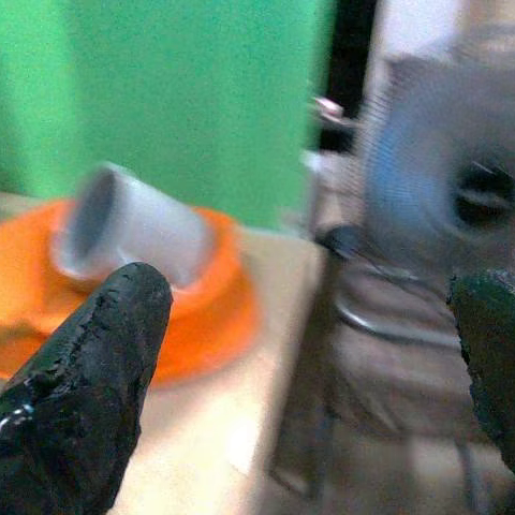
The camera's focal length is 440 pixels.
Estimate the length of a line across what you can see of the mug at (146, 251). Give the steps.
True span: about 10.5 cm
Edges: (72, 208), (194, 279)
Apparent span = sqrt((194 - 72)^2 + (279 - 208)^2) = 141 px
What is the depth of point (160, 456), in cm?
23.2
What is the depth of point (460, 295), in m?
0.096
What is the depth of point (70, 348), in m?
0.064
